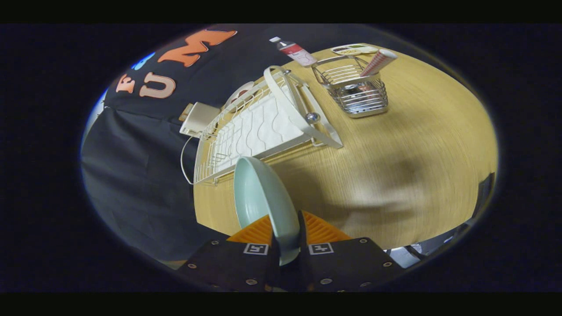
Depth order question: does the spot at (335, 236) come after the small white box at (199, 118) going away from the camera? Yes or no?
No.
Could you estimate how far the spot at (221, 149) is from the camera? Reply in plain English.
It's roughly 49.4 cm from the lens.
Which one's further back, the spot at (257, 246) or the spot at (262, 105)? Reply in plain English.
the spot at (262, 105)
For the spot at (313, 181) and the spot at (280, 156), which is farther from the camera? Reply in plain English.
It would be the spot at (280, 156).
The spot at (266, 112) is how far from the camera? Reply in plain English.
36.5 cm from the camera.
